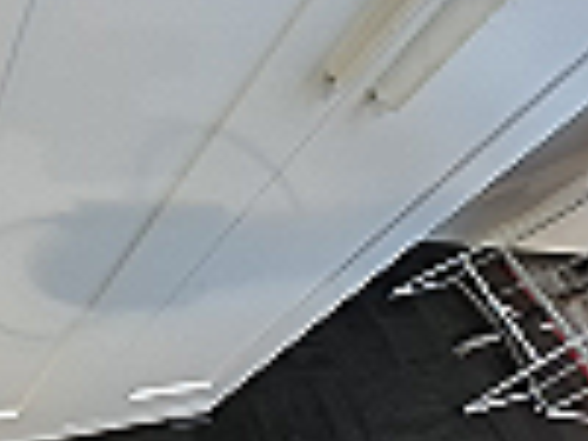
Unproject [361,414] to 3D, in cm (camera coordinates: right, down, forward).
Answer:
(19.3, 56.5, 155.1)

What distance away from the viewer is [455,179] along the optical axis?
2.480 ft

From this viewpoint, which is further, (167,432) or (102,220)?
(167,432)

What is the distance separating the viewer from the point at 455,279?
2.49 m

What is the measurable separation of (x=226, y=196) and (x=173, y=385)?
0.57 meters

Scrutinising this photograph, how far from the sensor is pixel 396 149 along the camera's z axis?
63.9cm

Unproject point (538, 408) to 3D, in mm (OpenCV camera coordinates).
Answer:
(934, 734, 2172)

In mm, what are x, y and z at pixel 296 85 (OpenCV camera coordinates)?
(1, -120, 482)

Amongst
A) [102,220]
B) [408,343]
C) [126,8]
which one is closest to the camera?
[126,8]

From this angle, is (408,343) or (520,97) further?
(408,343)

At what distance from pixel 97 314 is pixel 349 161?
0.37 meters

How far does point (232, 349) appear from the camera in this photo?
3.133 feet

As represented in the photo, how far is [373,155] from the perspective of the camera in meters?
0.63

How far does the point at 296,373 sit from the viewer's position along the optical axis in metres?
1.50

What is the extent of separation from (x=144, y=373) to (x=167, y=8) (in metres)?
0.69

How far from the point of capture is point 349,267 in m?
0.86

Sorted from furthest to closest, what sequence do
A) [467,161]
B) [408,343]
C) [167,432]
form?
[408,343], [167,432], [467,161]

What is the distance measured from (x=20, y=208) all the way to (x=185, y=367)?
1.848 ft

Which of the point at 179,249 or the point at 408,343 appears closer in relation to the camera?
the point at 179,249

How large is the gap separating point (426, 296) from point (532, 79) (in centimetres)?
170.7

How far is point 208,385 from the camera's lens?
106.7 centimetres

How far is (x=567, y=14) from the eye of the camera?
1.884 ft

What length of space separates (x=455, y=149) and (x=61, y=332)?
0.55 meters
